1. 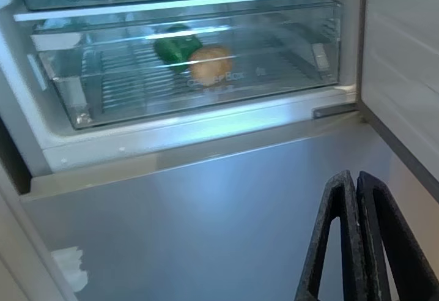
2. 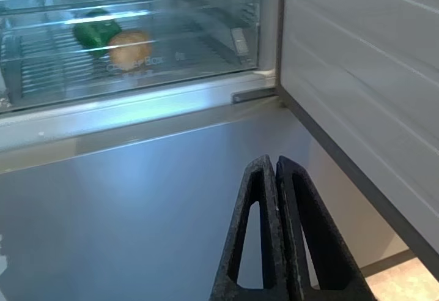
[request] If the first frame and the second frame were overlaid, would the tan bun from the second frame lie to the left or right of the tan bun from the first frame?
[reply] Left
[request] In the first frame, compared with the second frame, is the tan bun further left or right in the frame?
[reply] Right
